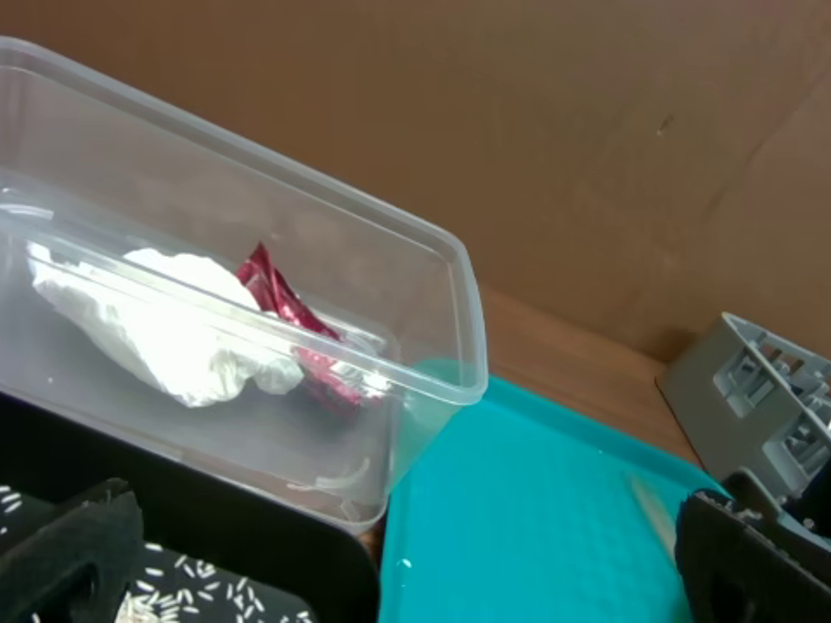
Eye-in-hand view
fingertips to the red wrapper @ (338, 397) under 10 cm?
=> No.
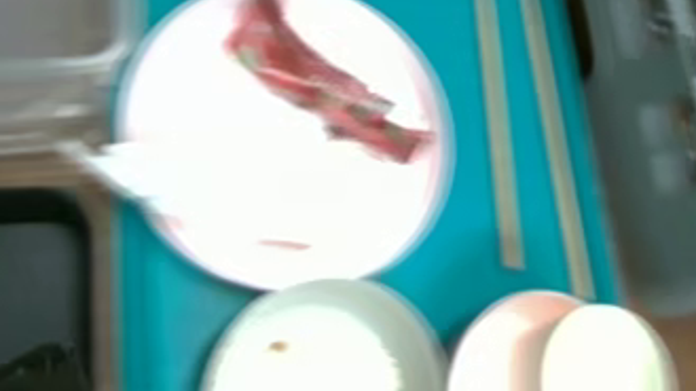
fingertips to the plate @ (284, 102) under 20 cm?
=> No.
